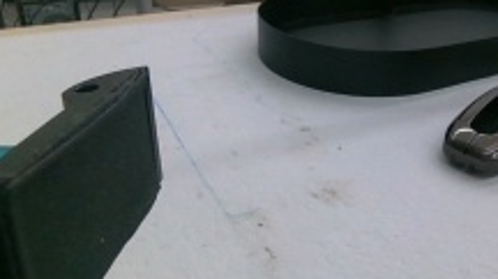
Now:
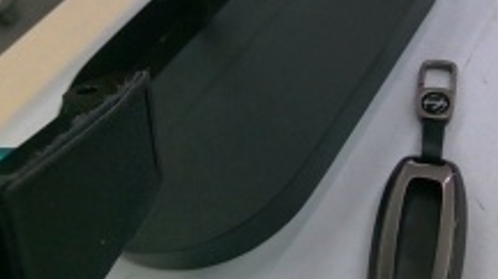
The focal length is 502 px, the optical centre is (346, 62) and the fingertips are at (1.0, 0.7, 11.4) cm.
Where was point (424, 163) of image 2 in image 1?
out of view
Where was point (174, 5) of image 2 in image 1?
out of view
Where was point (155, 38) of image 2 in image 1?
[351, 9]
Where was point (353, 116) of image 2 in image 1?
[477, 72]
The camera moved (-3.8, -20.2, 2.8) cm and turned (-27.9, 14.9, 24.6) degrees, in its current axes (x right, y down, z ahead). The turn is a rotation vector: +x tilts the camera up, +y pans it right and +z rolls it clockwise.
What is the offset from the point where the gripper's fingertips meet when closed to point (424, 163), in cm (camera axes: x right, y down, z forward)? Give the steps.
In image 1: out of view, so can't triangulate
Estimated depth ~ 24.8 cm
Right of the camera = (x - centre x) * depth / focal length = (424 - 346) * 24.8 / 502 = 3.9 cm
Down from the camera = (y - centre y) * depth / focal length = (163 - 62) * 24.8 / 502 = 5.0 cm
Offset = (right, down, depth) - fingertips = (3.9, 5.0, 24.8) - (1.0, 0.7, 11.4) = (2.9, 4.3, 13.4) cm
Would the fingertips close on that exact spot? no
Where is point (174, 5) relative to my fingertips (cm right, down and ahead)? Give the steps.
In image 1: out of view, so can't triangulate
Estimated depth ~ 33.6 cm
Right of the camera = (x - centre x) * depth / focal length = (174 - 346) * 33.6 / 502 = -11.5 cm
Down from the camera = (y - centre y) * depth / focal length = (5 - 62) * 33.6 / 502 = -3.8 cm
Offset = (right, down, depth) - fingertips = (-11.5, -3.8, 33.6) - (1.0, 0.7, 11.4) = (-12.5, -4.5, 22.2) cm
Would the fingertips close on that exact spot? no
